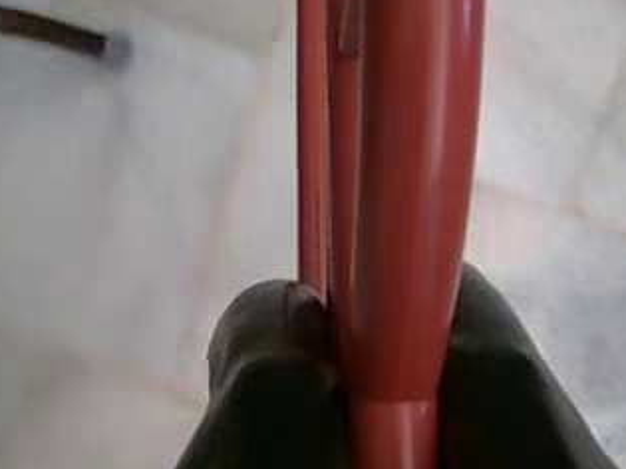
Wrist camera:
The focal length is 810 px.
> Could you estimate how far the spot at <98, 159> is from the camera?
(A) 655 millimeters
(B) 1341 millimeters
A
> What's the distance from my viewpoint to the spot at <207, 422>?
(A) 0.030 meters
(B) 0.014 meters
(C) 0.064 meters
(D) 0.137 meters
C
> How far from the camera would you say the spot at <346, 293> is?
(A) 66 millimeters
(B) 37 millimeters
A
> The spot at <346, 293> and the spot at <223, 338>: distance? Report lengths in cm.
2.0 centimeters.
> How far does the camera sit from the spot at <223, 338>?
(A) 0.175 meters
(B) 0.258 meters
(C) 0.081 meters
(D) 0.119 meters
C
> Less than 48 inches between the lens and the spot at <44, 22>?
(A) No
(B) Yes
B
